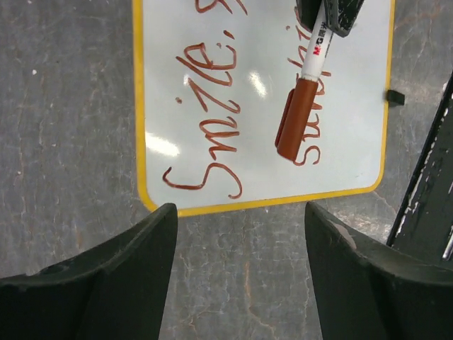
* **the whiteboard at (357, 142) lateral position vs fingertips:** right by 13 cm
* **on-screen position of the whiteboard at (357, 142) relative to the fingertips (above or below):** above
